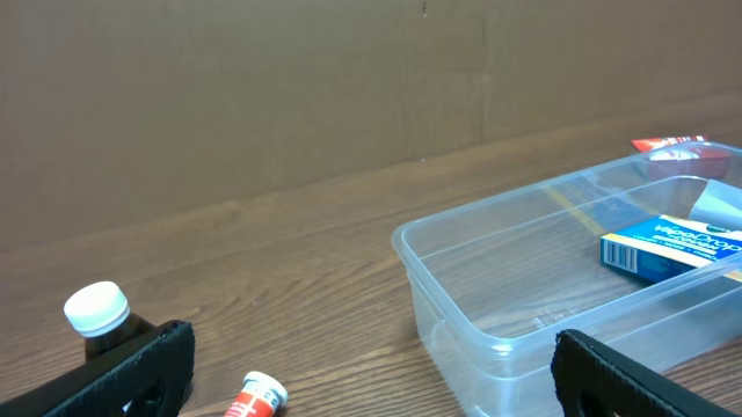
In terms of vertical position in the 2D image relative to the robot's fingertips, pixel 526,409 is further down.
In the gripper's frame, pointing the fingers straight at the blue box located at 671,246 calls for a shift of 253 millimeters right and 94 millimeters down.
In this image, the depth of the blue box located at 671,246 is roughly 315 millimeters.
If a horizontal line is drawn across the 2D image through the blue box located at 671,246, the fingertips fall below it.
